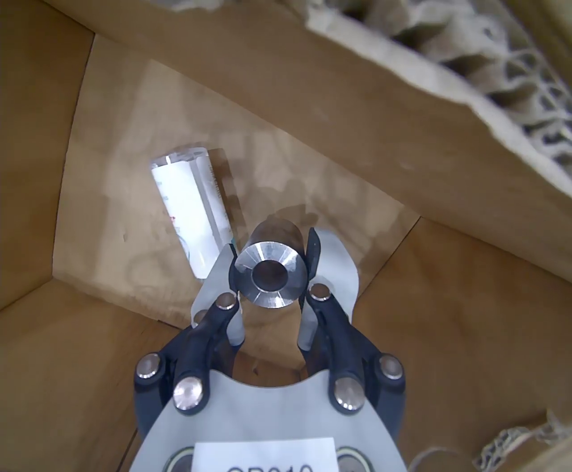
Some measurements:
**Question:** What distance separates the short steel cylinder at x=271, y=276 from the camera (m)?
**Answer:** Around 0.103 meters.

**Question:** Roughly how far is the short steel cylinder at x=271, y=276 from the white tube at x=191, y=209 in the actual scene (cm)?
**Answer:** Looks like 7.8 centimeters.

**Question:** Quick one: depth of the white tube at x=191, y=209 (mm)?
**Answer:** The white tube at x=191, y=209 sits about 144 millimeters away.

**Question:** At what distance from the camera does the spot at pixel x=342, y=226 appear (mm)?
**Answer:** Close to 195 millimeters.

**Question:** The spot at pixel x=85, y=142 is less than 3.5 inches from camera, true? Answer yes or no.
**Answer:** no

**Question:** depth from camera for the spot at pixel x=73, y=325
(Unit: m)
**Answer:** Roughly 0.176 meters from the viewpoint.

